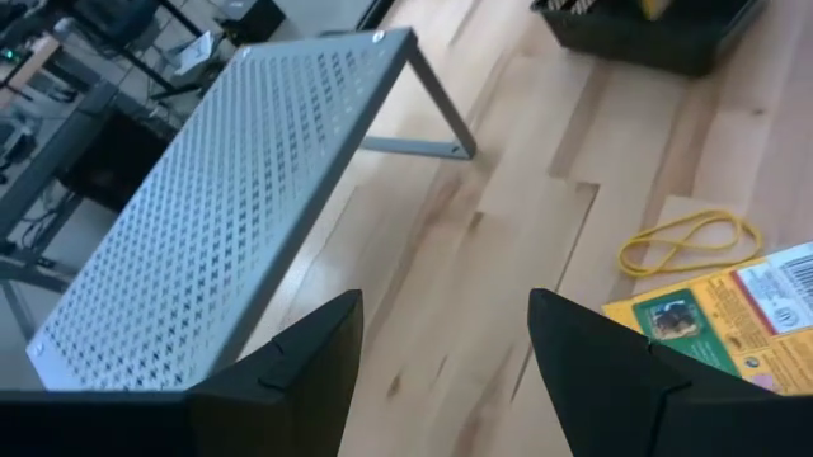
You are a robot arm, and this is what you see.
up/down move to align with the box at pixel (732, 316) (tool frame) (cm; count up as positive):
-6.3
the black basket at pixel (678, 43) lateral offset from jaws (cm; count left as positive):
-17.8
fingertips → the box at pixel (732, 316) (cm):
20.0
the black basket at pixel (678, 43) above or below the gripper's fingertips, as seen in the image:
above
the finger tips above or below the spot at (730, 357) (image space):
above
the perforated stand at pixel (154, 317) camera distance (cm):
25.6
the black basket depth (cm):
28.7
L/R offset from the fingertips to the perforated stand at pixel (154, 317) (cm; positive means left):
+17.1
